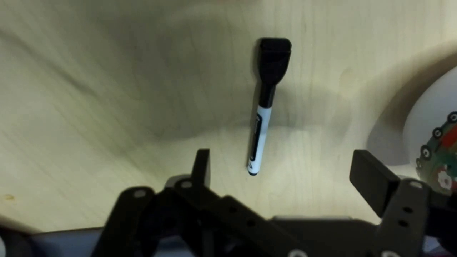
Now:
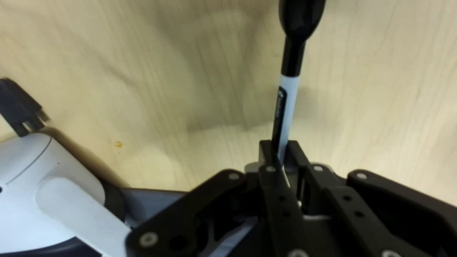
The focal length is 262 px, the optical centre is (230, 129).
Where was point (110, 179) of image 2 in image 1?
[17, 227]
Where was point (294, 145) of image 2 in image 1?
on the gripper
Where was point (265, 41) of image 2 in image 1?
[119, 87]
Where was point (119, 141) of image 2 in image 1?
[8, 194]
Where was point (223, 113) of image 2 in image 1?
[106, 154]
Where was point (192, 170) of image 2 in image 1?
[99, 207]
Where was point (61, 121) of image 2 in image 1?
out of view
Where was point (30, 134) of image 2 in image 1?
out of view
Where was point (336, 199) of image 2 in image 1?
on the gripper
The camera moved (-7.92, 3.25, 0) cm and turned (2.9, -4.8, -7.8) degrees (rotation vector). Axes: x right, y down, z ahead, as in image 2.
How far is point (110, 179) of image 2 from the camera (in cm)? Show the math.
In image 1: (17, 227)
Lens distortion: small
Without the rotation = (17, 227) rotated by (-2.9, 4.8, 7.8) degrees = (37, 208)
Parallax in x = 37 − 110 = -73 px
Pixels from centre = 37 − 230 = -193 px
Depth = (focal length × move right − pixels from centre × move ahead) ÷ parallax = (262 × (-7.92) − (-193) × 0) ÷ (-73) = (-2075.04 − 0) ÷ (-73) = -2075.04 ÷ (-73) = 28.4 cm
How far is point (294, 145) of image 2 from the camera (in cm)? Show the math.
In image 1: it moves with the camera, so can't triangulate
Depth by eye ≈ 15.8 cm
